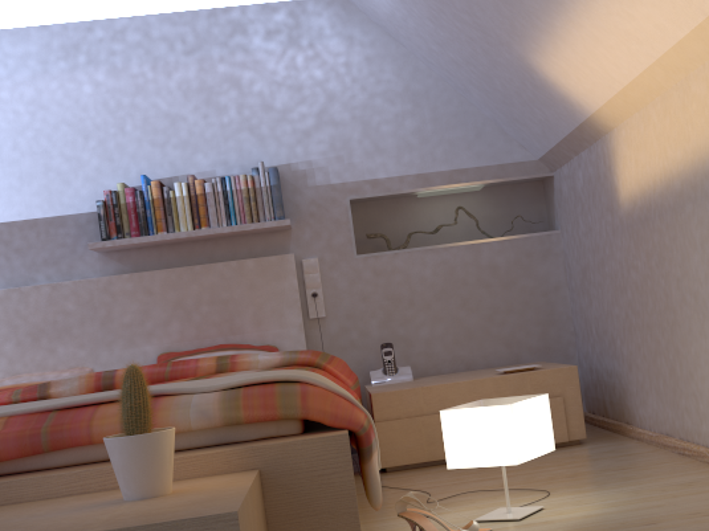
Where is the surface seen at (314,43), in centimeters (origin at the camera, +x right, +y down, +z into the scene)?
(-19, -107, 578)

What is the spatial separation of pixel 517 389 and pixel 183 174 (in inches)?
78.6

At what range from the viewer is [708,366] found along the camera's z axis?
146 inches

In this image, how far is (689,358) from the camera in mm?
3896

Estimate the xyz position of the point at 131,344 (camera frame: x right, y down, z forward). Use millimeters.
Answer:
(-1032, 374, 5573)

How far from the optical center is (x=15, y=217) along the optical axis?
5699mm

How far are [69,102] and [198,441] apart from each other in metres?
3.32

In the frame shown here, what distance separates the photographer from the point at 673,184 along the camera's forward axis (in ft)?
12.7

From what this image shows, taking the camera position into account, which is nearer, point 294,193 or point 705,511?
point 705,511

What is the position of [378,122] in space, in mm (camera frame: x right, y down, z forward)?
(119, -690, 5767)

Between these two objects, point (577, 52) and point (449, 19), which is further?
point (449, 19)

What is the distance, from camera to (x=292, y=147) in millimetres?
5750

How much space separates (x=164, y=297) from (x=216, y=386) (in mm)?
2765

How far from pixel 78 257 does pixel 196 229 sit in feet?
1.99

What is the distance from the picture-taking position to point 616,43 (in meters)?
3.80

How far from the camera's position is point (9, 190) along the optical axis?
5707 millimetres

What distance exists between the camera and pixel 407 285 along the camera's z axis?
5720 mm

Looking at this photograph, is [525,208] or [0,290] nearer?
[0,290]

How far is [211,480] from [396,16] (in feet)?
10.9

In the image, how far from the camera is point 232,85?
18.9ft

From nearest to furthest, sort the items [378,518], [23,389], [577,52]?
[378,518] → [577,52] → [23,389]

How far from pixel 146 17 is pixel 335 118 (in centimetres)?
100

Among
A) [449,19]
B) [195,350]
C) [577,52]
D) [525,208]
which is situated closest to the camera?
[577,52]
